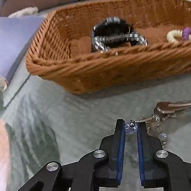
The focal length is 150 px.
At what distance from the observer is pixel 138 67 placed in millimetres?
140

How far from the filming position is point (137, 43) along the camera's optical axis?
0.539 ft

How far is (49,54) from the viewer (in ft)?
0.558

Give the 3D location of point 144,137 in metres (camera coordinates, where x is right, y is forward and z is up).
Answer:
(0.031, 0.095, -0.028)

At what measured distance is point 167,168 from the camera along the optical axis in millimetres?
64

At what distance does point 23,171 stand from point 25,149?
0.081ft

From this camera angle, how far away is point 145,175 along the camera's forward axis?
0.219 ft

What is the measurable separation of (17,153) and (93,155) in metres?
0.108

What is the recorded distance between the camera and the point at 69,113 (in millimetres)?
167

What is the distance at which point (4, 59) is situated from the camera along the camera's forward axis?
0.232 m

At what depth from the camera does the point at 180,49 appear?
0.115 metres

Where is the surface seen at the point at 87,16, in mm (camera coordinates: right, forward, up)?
(-19, 247, 137)

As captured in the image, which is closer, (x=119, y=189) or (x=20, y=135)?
(x=119, y=189)

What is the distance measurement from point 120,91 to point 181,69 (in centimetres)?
8.0

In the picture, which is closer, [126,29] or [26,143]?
[26,143]

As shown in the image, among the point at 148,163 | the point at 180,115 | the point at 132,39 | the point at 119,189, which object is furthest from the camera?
the point at 132,39

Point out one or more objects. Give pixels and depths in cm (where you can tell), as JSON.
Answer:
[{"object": "brown woven wicker basket", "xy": [135, 68]}, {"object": "pale green floral bedspread", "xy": [41, 103], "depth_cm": 18.3}, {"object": "crystal bead", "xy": [130, 126], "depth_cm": 13.4}]

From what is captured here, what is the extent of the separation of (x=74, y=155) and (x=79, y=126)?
3.1cm
